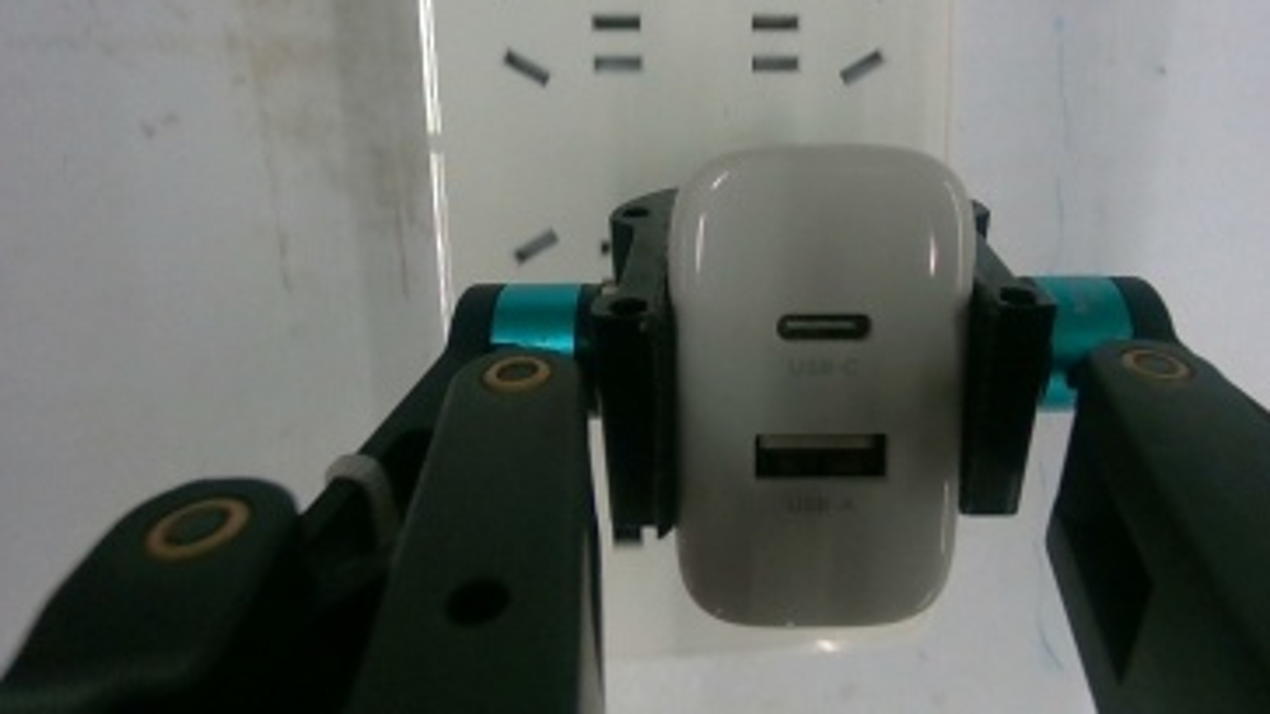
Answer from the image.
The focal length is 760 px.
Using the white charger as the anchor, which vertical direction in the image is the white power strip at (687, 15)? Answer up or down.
up
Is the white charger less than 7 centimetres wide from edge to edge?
yes
